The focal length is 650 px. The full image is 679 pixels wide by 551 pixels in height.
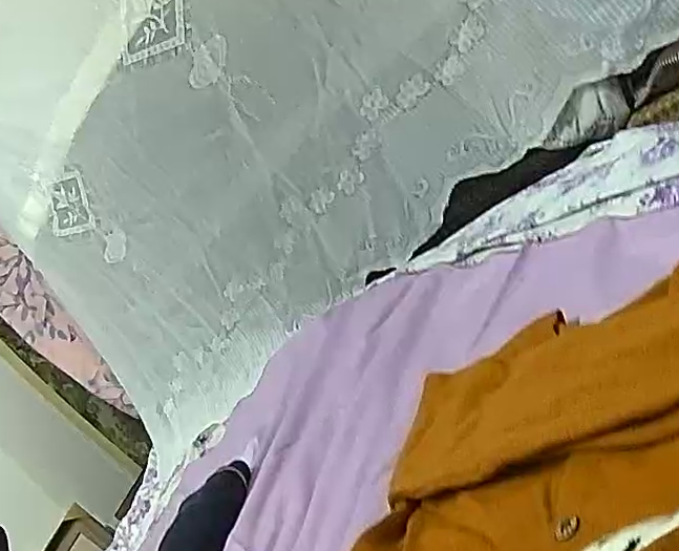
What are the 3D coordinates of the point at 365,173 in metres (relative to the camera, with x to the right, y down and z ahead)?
(0.031, -0.145, 0.921)

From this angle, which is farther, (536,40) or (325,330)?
(325,330)

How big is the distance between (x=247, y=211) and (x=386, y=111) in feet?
1.012

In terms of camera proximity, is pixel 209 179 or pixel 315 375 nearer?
pixel 315 375

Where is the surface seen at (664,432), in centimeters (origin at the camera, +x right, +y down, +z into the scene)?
(14.1, 6.6, 25.0)

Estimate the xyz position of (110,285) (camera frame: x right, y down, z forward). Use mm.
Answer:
(-476, -6, 1289)

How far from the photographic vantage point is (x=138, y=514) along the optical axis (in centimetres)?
127.9

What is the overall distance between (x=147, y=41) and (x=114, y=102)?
132mm

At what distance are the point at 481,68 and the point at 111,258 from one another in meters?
0.815

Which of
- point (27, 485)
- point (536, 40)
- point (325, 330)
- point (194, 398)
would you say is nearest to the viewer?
point (536, 40)

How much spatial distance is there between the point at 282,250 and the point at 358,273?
0.134 metres

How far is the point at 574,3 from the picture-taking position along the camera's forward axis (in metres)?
0.620

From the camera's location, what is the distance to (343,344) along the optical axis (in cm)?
79.1

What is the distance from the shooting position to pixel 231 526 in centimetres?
62.3

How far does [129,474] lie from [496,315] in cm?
180.6

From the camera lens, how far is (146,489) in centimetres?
134.8

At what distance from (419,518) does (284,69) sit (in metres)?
0.695

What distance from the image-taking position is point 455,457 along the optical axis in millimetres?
363

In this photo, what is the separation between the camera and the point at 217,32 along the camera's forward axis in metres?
0.896

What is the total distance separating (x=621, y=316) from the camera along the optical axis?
1.140 feet

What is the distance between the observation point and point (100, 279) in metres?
1.296

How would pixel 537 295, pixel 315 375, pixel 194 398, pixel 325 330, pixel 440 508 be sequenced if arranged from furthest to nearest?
pixel 194 398 → pixel 325 330 → pixel 315 375 → pixel 537 295 → pixel 440 508

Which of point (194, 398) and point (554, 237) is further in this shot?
point (194, 398)
